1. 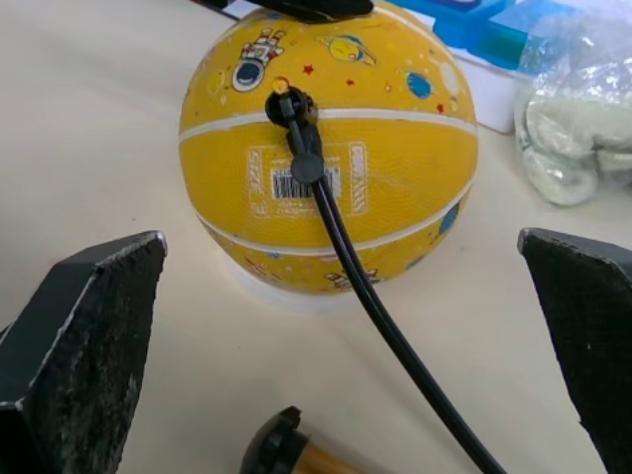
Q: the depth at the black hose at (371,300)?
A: Around 221 mm
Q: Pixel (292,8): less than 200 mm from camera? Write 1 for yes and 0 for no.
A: 0
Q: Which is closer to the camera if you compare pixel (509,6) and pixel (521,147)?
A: Pixel (521,147)
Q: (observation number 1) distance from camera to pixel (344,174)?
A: Around 235 mm
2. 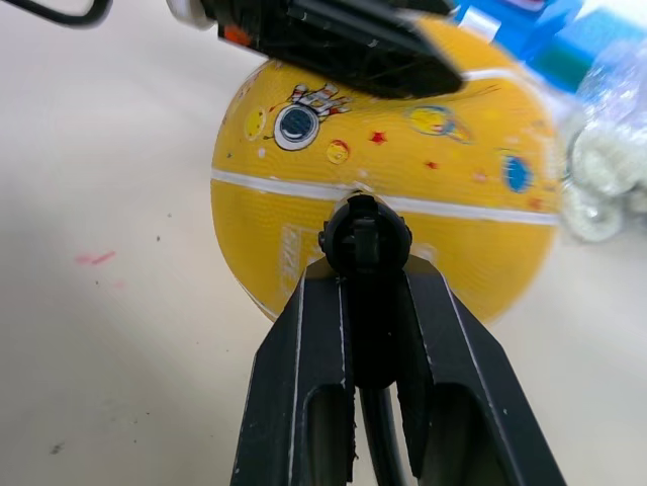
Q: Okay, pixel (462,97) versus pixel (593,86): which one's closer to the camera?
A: Pixel (462,97)
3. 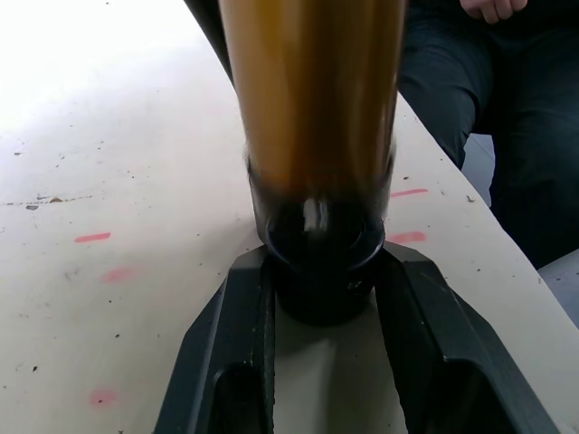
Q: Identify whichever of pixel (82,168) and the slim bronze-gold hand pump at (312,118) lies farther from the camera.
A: Pixel (82,168)
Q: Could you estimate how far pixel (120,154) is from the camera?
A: Around 148 mm
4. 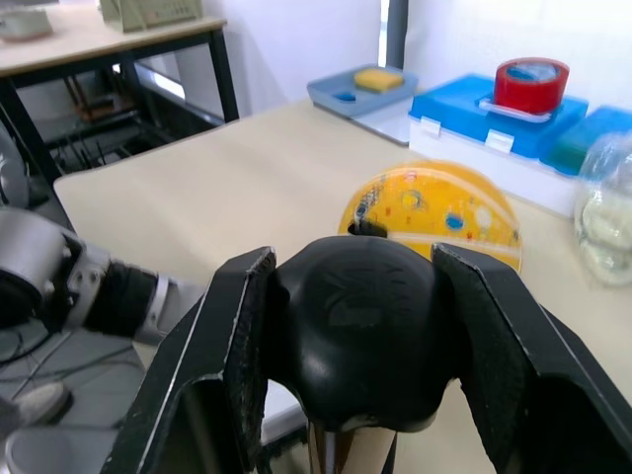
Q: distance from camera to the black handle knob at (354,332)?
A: Around 73 mm
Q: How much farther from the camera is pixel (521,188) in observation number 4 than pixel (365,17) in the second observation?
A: 411 mm
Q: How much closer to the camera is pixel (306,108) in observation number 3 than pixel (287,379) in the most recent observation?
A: 22 mm
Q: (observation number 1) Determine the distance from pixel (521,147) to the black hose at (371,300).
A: Around 304 mm
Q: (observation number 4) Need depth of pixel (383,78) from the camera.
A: Around 861 mm
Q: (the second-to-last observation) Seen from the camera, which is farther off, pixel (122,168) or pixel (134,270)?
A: Pixel (122,168)
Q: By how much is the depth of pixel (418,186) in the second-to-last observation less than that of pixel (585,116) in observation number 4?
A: 452 mm
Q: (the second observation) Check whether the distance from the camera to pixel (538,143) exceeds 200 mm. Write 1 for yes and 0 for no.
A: 0
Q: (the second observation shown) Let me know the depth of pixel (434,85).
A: Around 140 mm
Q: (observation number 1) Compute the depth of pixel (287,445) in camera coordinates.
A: Around 221 mm
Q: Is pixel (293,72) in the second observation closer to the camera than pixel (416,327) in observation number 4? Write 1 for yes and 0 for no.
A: 0
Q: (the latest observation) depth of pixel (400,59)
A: Around 1031 mm
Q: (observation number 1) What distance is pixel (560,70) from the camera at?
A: Around 442 mm
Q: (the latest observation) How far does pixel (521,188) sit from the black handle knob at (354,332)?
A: Around 559 mm
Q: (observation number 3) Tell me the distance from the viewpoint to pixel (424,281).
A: Around 70 mm
